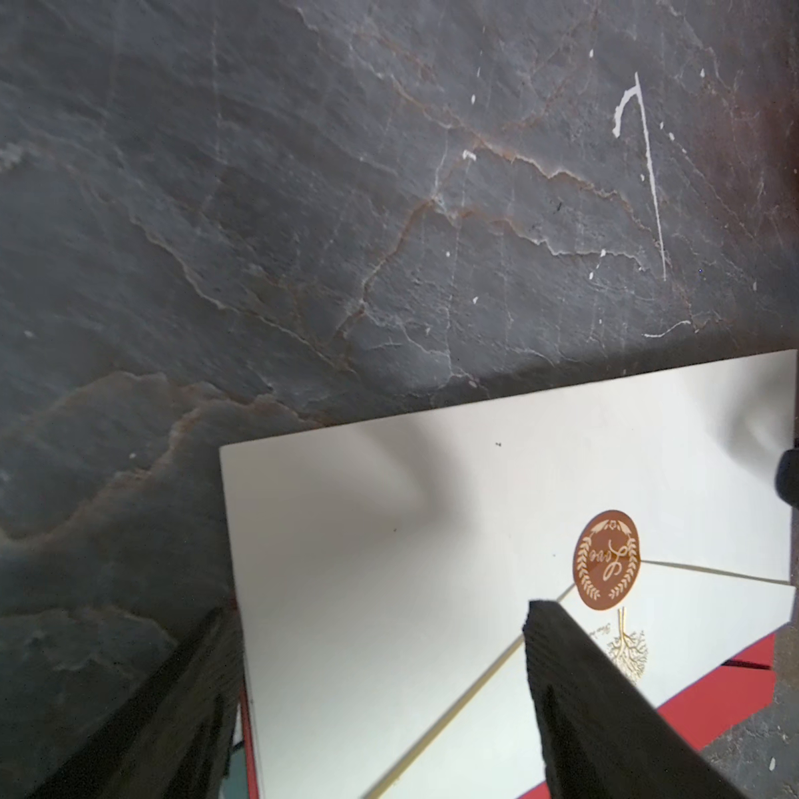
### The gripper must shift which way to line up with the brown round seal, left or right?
right

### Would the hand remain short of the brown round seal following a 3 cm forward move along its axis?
Yes.

